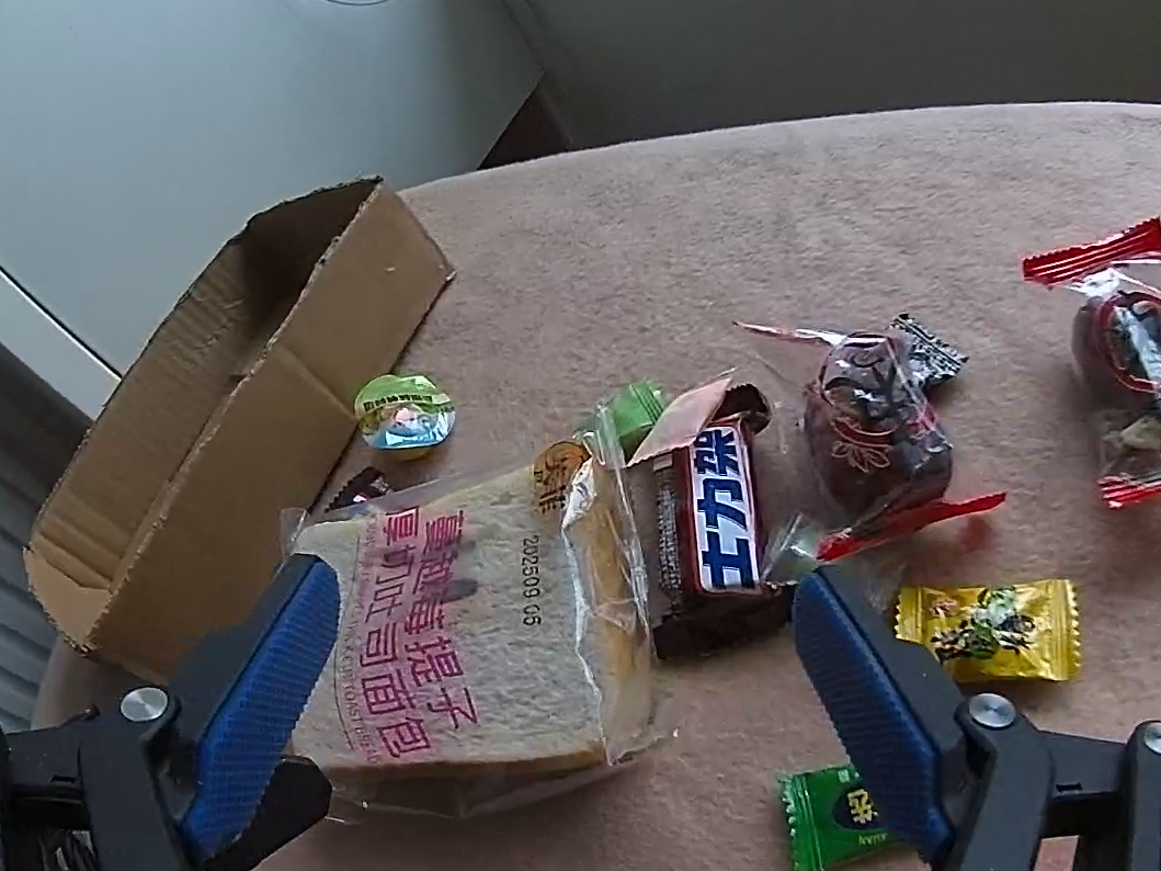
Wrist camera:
Q1. If the camera fired its flash, would the jelly cup catch more of that light than the yellow candy seen at (989, 629)?
A1. no

Q2. In pixel coordinates, is x of the jelly cup minus x of the yellow candy seen at (989, 629) positive or negative?
A2. negative

Q3. If a ripple spread out evenly in all directions from the camera, which object would it pass second, the yellow candy seen at (989, 629) or the jelly cup?
A3. the jelly cup

Q4. A curtain drawn across the picture starting from the right side would cover which first, the jelly cup or the yellow candy seen at (989, 629)?
A4. the yellow candy

